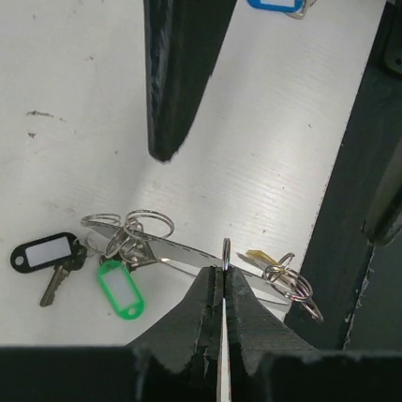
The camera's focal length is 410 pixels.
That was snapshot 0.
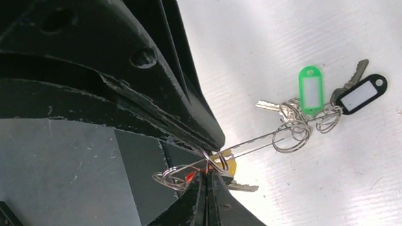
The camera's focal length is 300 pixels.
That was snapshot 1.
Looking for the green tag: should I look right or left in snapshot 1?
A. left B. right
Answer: B
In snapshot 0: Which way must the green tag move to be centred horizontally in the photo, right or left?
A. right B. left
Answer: A
